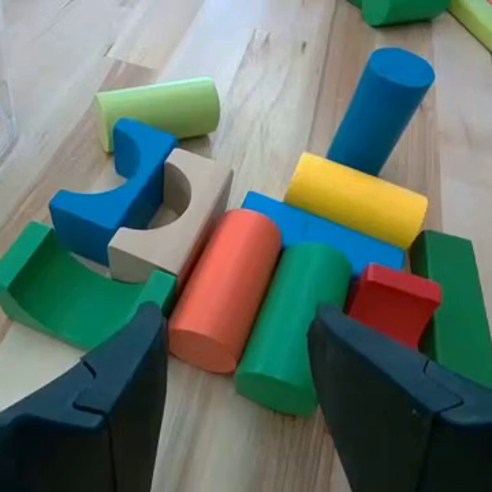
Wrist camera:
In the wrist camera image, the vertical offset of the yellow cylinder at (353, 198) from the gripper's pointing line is nine millimetres up.
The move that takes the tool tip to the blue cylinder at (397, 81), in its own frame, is seventy-six millimetres right, fifty-nine millimetres up and one hundred six millimetres forward.
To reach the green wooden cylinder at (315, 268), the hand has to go right.
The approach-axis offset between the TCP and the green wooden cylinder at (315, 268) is fifty-seven millimetres.
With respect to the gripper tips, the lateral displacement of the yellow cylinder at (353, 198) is sixty-one millimetres right.
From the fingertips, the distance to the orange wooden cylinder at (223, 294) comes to forty-six millimetres.
